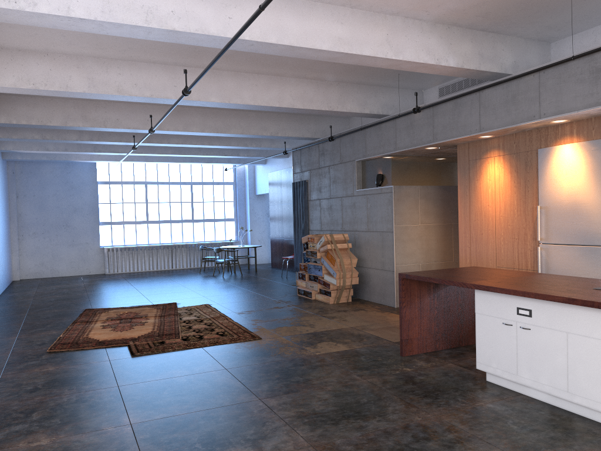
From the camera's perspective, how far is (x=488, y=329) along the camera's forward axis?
16.1 ft

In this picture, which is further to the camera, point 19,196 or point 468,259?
point 19,196

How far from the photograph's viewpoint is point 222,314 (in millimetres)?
8805

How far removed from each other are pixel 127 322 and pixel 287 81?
15.5 feet

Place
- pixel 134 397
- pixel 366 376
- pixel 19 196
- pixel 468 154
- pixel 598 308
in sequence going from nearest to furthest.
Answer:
pixel 598 308
pixel 134 397
pixel 366 376
pixel 468 154
pixel 19 196

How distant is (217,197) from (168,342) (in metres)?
12.1

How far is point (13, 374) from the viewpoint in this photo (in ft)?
18.8

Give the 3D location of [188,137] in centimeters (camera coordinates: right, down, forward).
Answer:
(-323, -239, 1254)

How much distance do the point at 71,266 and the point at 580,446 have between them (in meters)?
16.2

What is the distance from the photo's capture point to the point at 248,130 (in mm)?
11296

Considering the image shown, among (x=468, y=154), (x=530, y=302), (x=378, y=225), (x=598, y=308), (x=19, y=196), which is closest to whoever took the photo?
(x=598, y=308)

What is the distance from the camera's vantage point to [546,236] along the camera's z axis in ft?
22.2

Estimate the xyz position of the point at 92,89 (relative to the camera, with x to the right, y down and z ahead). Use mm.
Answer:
(-3245, -2074, 7322)

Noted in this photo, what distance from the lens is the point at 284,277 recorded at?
47.0 ft

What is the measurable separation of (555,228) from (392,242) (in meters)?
3.07

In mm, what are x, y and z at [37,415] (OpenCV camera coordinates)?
(-2449, 1533, 4463)

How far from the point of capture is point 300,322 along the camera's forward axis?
8.09 meters

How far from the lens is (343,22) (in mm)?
5816

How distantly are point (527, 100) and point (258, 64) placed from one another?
12.8 feet

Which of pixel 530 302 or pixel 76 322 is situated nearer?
pixel 530 302

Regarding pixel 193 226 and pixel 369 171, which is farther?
pixel 193 226

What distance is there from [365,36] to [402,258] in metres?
4.30

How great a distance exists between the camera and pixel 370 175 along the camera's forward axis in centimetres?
991
